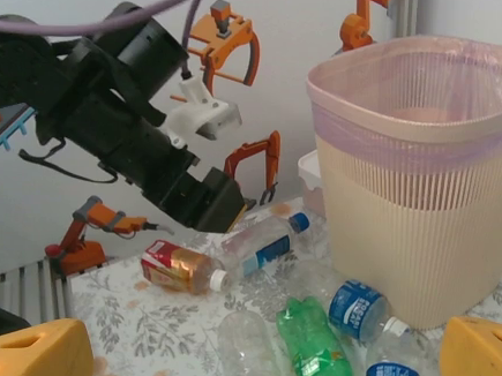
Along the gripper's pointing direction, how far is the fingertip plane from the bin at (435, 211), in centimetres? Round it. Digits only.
33
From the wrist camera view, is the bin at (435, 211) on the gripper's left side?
No
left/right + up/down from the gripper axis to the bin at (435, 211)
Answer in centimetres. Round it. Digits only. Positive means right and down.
[17, 17]
